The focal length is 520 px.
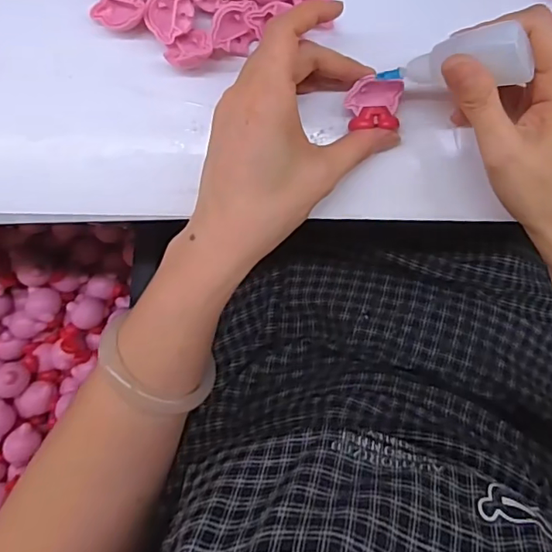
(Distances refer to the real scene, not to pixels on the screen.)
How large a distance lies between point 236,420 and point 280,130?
0.272 meters

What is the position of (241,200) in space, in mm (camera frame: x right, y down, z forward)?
(-16, -41, 270)

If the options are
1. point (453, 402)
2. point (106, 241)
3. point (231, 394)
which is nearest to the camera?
point (453, 402)

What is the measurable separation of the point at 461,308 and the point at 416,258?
5.2 cm

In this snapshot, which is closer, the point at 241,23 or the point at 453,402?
the point at 241,23

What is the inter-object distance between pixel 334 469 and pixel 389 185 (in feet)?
0.507

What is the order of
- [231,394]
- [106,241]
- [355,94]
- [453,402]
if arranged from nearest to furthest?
1. [355,94]
2. [453,402]
3. [231,394]
4. [106,241]

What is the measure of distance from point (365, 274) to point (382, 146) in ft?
0.552

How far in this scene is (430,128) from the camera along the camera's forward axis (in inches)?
11.65

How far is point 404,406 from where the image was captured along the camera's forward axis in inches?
15.55

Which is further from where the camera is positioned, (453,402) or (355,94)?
(453,402)

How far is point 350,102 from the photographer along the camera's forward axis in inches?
11.54

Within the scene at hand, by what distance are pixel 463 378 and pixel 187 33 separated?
12.40 inches

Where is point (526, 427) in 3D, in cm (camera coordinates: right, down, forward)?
(19.1, 11.1, 40.1)

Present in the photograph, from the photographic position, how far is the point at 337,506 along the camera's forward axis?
27.1cm

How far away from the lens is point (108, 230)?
566 millimetres

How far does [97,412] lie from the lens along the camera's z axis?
1.038 feet

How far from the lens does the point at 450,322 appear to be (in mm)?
408

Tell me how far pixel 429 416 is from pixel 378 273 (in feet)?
0.385

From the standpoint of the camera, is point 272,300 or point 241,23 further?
point 272,300

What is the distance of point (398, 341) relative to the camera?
41.2cm

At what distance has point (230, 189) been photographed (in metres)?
0.270

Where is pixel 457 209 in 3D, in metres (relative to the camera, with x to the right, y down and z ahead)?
(0.114, -0.041, 0.308)
